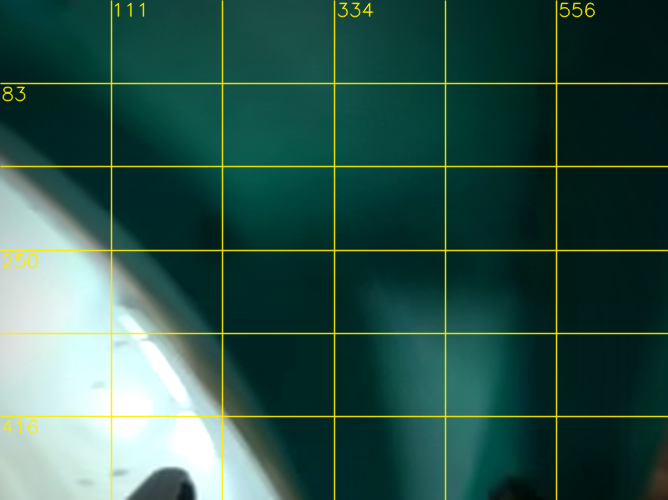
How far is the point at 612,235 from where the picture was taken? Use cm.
Its depth is about 9.9 cm.

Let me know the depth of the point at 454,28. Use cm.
I'd say 9.4 cm.

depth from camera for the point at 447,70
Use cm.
That's 9.5 cm.

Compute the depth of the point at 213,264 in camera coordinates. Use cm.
10.6 cm, roughly.

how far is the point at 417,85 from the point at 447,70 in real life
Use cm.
roughly 0.3 cm

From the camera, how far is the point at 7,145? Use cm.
It's 10.3 cm away.

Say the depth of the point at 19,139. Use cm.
I'd say 10.4 cm.

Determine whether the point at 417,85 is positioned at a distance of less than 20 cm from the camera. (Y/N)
Y.

